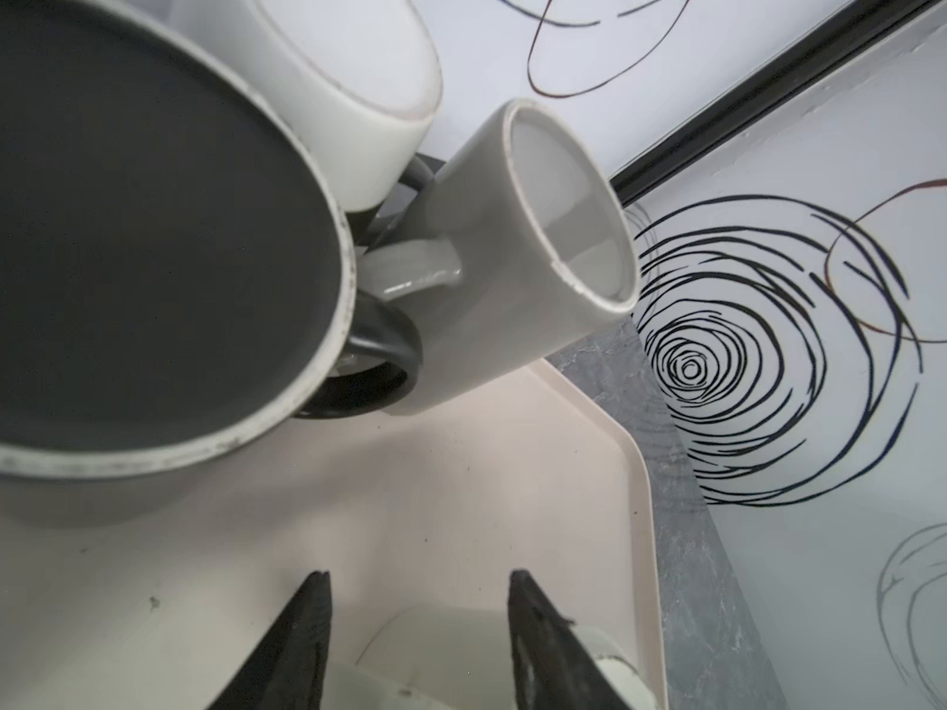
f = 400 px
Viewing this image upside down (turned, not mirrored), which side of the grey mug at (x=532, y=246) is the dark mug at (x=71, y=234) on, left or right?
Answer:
Right.
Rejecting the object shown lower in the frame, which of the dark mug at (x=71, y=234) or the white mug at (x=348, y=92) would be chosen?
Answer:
The white mug.
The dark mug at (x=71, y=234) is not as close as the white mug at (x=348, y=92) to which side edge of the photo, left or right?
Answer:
Right.
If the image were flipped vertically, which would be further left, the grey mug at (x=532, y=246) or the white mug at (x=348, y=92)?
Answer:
The white mug.
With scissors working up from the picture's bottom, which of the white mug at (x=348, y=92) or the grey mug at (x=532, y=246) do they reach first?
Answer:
The grey mug.
